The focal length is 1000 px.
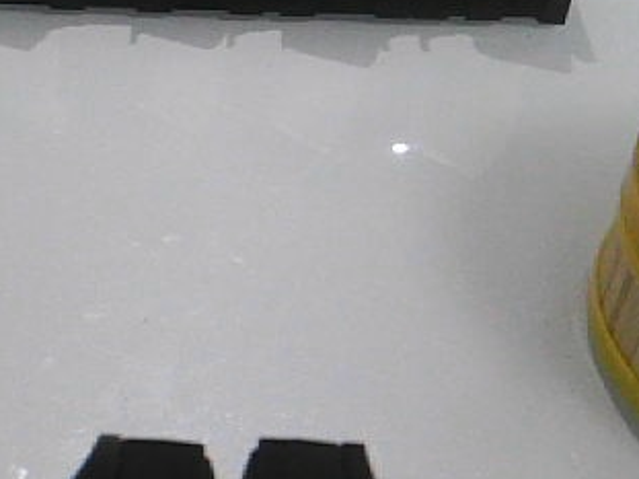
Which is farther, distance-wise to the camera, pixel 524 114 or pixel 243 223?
pixel 524 114

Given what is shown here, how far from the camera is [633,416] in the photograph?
43.2 cm

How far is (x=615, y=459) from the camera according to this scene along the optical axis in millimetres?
416

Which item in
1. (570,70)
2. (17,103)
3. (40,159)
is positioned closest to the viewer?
(40,159)

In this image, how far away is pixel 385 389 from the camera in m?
0.436

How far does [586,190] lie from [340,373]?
0.187 metres

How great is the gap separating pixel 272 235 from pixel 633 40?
294 millimetres

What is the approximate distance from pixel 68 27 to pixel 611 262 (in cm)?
37.6

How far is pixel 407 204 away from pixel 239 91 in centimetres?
13.7

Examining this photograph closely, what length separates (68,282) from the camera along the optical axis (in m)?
0.473

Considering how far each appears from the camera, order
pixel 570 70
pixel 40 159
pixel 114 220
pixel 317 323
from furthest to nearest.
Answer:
pixel 570 70
pixel 40 159
pixel 114 220
pixel 317 323

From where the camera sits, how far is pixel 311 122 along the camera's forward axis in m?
0.581

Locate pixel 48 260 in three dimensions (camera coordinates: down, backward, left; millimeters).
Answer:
(10, -483, 132)

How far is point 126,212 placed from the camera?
514 millimetres

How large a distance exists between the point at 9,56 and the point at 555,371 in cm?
38.0

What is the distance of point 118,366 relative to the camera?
435 millimetres

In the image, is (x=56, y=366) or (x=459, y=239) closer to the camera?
(x=56, y=366)

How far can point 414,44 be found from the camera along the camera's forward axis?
649mm

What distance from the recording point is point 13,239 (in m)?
0.493

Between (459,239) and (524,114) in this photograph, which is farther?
(524,114)

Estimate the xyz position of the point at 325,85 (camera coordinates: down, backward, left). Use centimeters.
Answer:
(-9.2, -61.0, -0.3)

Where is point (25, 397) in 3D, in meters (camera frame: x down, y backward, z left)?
(0.068, -0.419, 0.125)

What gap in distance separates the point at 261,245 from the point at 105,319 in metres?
0.089
